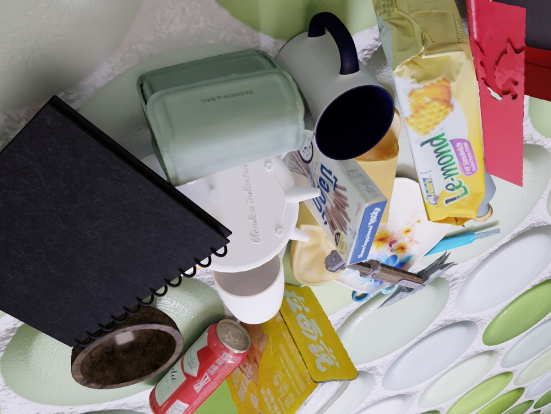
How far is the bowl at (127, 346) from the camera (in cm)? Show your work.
Edge pixels: (80, 384), (175, 322)
Actual size parallel to the image plane ≈ 13.3 cm
Size in the image = √((175 − 80)² + (384 − 322)²) = 113 px
Focal length ≈ 530 px
Distance from the camera = focal length × actual size ÷ size in the image = 530 × 13.3 ÷ 113 = 62.4 cm
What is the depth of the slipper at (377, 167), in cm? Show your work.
Edge pixels: (400, 117), (294, 279)
Actual size parallel to the image plane ≈ 22.7 cm
Size in the image = √((400 − 294)² + (279 − 117)²) = 194 px
Distance from the camera = focal length × actual size ÷ size in the image = 530 × 22.7 ÷ 194 = 62.0 cm
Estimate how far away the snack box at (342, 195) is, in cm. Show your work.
Edge pixels: (293, 151), (366, 259)
Actual size parallel to the image plane ≈ 12.9 cm
Size in the image = √((366 − 293)² + (259 − 151)²) = 130 px
Distance from the camera = focal length × actual size ÷ size in the image = 530 × 12.9 ÷ 130 = 52.6 cm
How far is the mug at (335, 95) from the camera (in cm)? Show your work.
Edge pixels: (297, 35), (371, 149)
Actual size parallel to the image plane ≈ 12.1 cm
Size in the image = √((371 − 297)² + (149 − 35)²) = 136 px
Distance from the camera = focal length × actual size ÷ size in the image = 530 × 12.1 ÷ 136 = 47.2 cm
